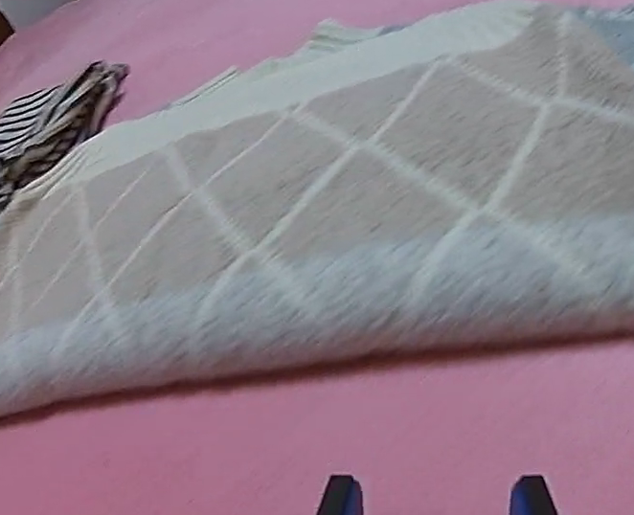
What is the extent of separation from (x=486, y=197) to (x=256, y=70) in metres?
0.285

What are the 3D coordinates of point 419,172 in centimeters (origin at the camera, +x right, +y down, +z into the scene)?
(4.1, -3.5, 23.6)

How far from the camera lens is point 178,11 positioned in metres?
0.825

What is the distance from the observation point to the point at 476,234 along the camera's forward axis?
0.668 feet

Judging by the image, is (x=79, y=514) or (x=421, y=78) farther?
(x=421, y=78)

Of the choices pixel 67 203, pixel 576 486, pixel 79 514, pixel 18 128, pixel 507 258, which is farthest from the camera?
pixel 18 128

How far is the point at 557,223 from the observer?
0.634ft

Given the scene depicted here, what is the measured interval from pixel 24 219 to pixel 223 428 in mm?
295

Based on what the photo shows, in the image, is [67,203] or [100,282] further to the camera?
[67,203]

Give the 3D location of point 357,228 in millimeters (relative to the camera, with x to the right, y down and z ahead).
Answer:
(16, -11, 229)

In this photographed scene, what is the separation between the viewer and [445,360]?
0.194 metres

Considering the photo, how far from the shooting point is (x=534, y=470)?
0.152 meters

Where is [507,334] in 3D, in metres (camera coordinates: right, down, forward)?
(0.064, 0.026, 0.188)

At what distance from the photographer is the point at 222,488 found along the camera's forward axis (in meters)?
0.199

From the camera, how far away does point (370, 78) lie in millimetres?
312

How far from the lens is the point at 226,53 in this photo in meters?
0.537

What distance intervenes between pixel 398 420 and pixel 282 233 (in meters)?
0.097

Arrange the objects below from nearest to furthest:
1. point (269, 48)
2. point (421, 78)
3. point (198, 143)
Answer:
1. point (421, 78)
2. point (198, 143)
3. point (269, 48)

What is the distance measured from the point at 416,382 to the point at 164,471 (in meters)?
0.107

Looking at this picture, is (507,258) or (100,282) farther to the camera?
(100,282)

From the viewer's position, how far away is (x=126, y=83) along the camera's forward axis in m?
0.649

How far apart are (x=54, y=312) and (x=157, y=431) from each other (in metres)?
0.112

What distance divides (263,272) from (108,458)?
10.7 centimetres
